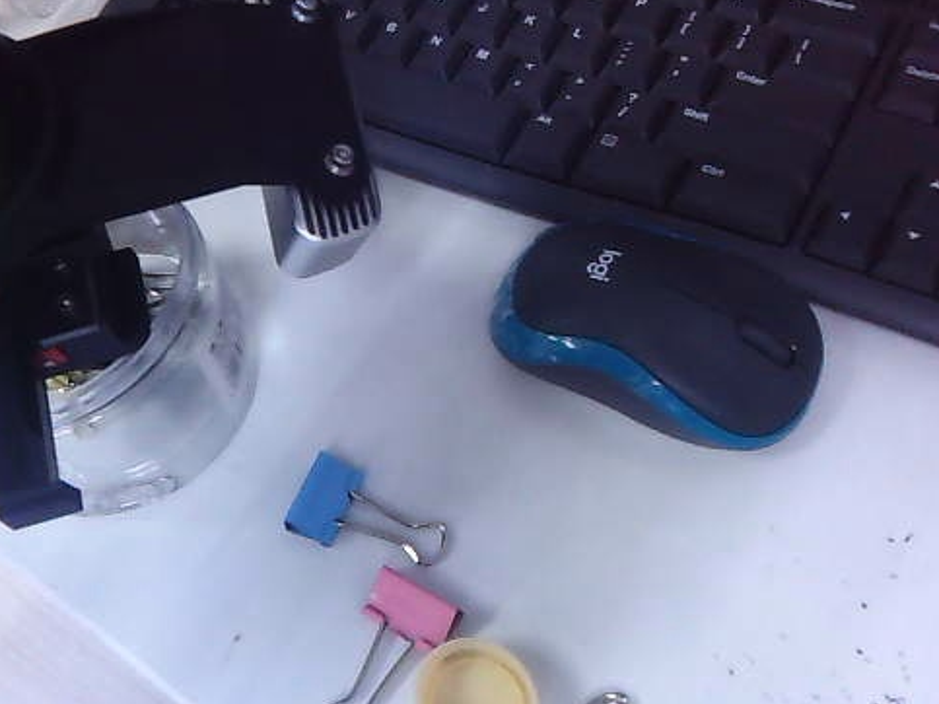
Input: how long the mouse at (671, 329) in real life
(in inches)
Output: 3.7 in
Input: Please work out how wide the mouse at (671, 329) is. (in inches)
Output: 2.1 in
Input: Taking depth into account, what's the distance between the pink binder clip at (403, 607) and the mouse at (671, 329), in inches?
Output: 4.3 in
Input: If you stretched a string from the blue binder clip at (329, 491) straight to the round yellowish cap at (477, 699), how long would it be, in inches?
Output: 3.0 in
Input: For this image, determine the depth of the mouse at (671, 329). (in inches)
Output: 9.9 in
